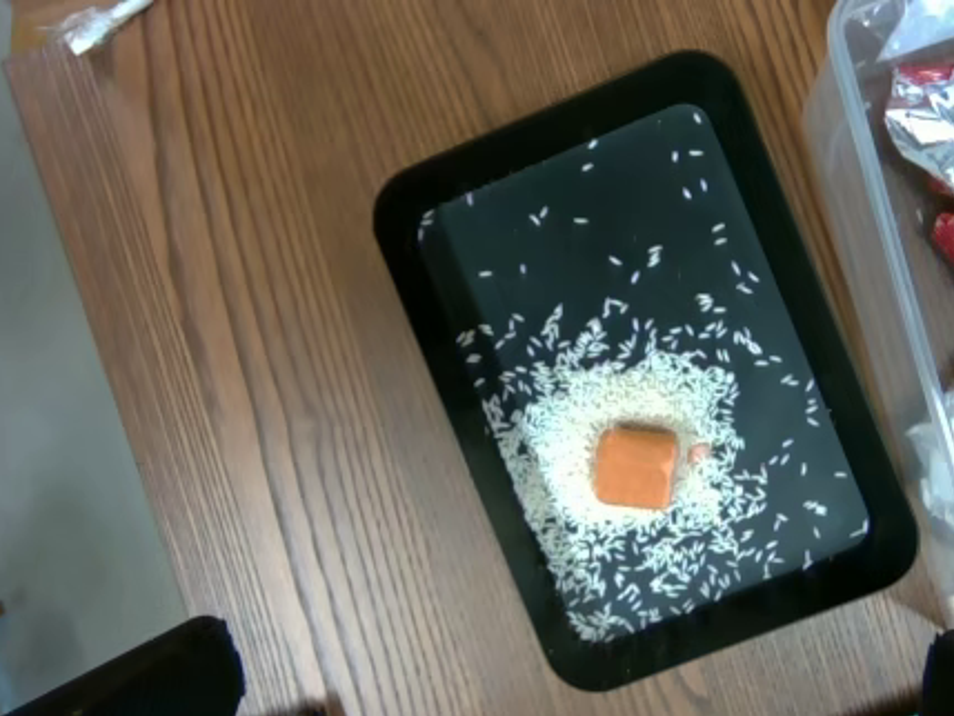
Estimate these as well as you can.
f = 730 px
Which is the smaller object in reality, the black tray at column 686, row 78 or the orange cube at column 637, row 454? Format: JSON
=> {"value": "orange cube"}
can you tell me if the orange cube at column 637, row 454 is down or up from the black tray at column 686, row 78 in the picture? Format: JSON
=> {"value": "down"}
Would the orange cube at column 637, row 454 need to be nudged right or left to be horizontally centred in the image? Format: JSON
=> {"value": "left"}
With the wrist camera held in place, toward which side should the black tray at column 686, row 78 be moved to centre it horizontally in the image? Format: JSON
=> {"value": "left"}
